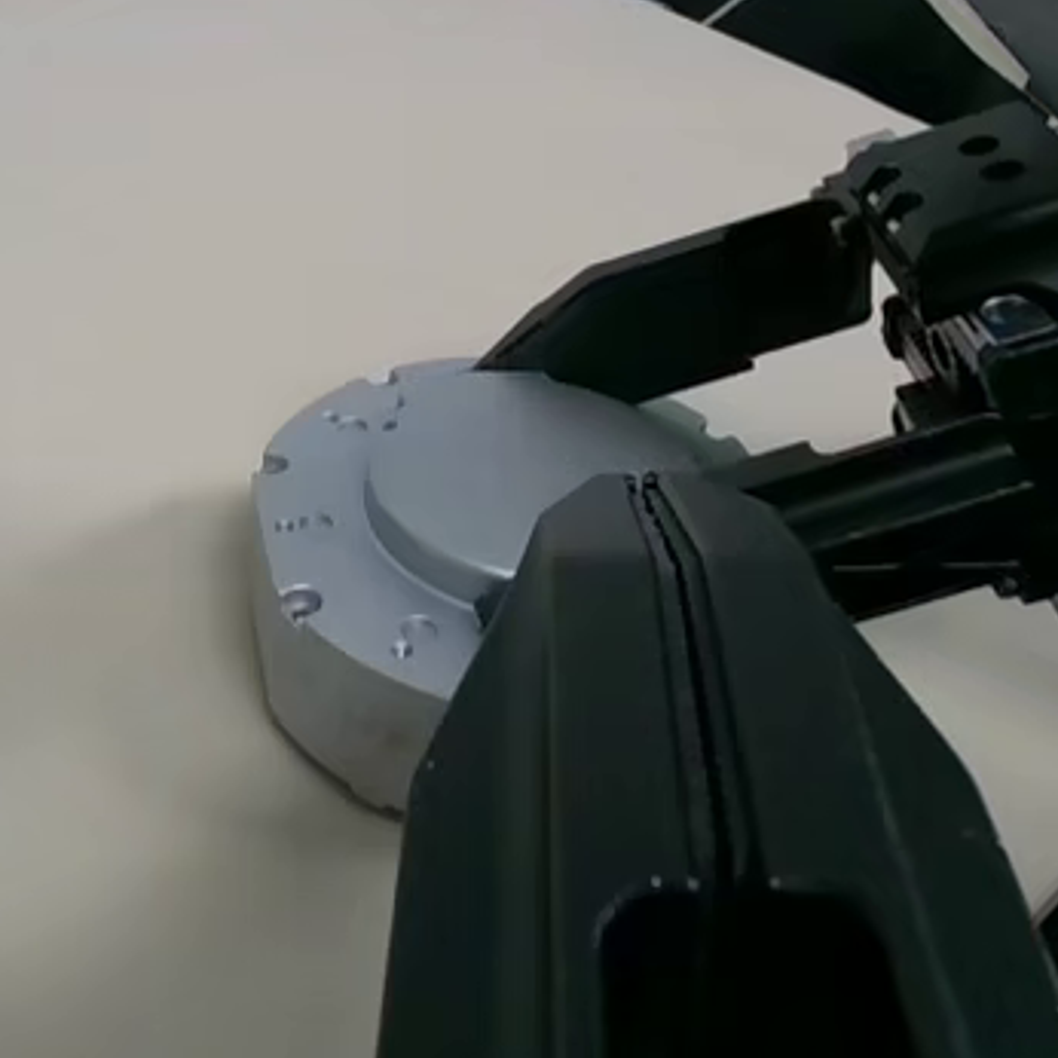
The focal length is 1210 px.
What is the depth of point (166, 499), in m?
0.23
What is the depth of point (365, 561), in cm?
18.3
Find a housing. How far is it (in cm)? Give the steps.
Location: (362, 545)
Opposite edges: (267, 698), (564, 385)
Size in pixels = √((564 - 267)² + (698 - 385)²) = 431 px
Physical size ≈ 7.2 cm
Depth = focal length · physical size / size in pixels = 1210 · 7.2 / 431 = 20.2 cm
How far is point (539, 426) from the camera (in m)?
0.20
